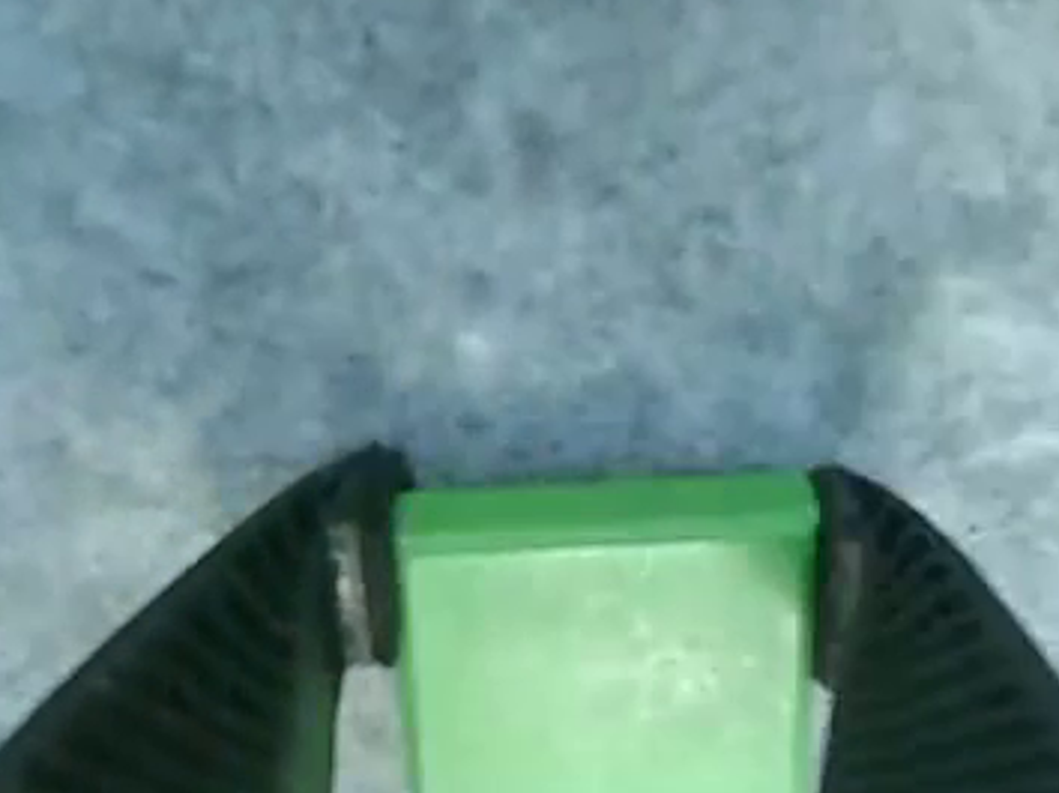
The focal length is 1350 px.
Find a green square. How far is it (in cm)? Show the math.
Position in the image: (608, 635)
Opposite edges: (401, 673), (808, 658)
Apparent span = √((808 - 401)² + (673 - 658)²) = 407 px
Actual span ≈ 3.3 cm
Depth = focal length · actual span / apparent span = 1350 · 3.3 / 407 = 10.9 cm
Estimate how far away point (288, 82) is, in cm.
10.7
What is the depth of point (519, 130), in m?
0.108
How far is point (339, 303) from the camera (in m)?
0.114
